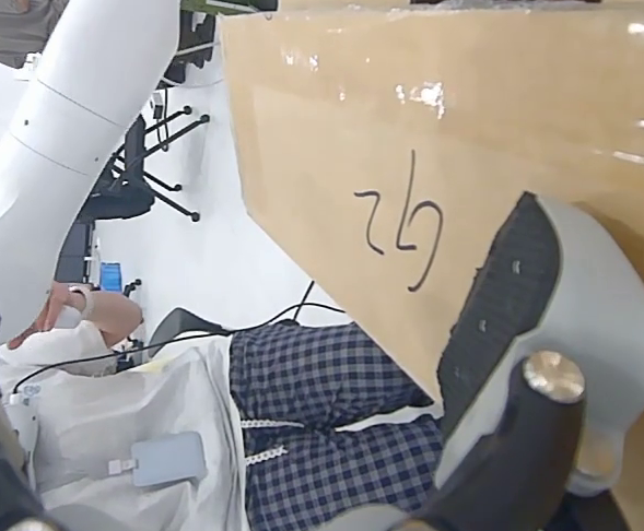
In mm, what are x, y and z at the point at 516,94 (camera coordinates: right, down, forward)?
(40, -36, 113)

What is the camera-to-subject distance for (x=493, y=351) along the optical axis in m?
0.085

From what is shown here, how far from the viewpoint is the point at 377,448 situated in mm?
791

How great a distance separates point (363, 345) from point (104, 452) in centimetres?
45.0

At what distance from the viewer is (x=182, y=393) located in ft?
2.973

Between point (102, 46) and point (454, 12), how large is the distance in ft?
0.945

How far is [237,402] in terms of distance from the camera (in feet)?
2.914

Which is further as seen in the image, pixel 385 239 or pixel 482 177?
pixel 385 239

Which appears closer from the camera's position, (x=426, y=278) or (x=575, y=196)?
(x=575, y=196)

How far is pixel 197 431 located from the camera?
0.872 metres

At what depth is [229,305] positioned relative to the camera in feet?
8.017

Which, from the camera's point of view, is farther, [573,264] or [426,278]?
[426,278]

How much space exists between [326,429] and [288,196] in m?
0.705

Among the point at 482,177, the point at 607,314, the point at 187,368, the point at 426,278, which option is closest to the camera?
the point at 607,314

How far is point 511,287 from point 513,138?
0.043 meters

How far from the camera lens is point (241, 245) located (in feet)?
7.731

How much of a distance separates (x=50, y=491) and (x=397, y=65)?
2.856ft

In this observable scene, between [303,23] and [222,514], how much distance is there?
80.8 cm

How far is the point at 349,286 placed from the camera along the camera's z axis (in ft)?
0.652

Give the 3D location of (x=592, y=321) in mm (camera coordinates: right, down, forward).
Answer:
(38, 8, 81)

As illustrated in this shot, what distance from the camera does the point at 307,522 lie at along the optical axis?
2.569 feet

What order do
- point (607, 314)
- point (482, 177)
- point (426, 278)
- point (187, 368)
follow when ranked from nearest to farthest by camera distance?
point (607, 314) → point (482, 177) → point (426, 278) → point (187, 368)

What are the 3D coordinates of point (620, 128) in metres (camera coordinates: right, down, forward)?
(0.052, -0.024, 0.097)
